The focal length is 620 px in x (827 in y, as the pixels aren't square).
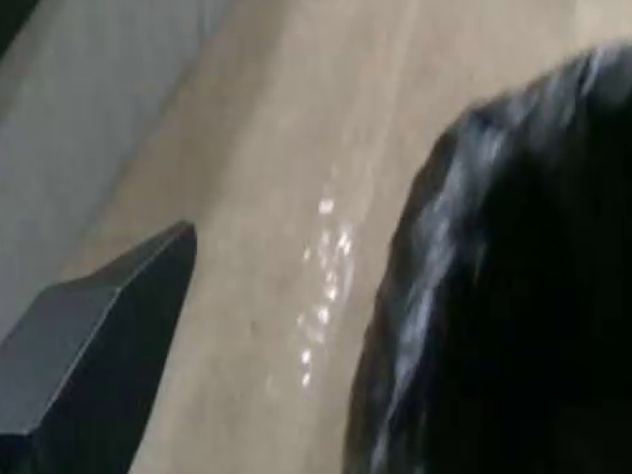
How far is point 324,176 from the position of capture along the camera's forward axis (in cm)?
54.9

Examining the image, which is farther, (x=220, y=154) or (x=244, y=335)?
(x=220, y=154)

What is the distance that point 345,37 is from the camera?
630 mm

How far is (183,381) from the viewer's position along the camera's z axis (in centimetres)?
47.0

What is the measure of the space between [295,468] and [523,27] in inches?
16.08

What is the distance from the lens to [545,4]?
2.085ft

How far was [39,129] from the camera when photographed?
42.5 cm

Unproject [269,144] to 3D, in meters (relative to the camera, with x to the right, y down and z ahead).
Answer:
(-0.040, -0.062, 0.571)

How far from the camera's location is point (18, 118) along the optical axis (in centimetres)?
40.0

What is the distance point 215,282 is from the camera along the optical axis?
50.8cm

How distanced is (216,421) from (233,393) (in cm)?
1.9

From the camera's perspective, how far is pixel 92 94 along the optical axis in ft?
1.539

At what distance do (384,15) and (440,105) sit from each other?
11.2 cm

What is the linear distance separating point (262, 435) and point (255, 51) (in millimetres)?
308

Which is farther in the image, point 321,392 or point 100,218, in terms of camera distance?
point 100,218

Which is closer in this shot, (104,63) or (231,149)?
(104,63)

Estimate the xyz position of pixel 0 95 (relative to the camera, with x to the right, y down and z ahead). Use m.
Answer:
(-0.181, -0.061, 0.379)

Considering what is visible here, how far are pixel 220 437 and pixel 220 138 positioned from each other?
0.718ft

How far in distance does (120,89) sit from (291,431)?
24.0 centimetres

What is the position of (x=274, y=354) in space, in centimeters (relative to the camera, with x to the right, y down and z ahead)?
(-3.0, 6.7, 47.4)

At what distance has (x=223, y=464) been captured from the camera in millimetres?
437
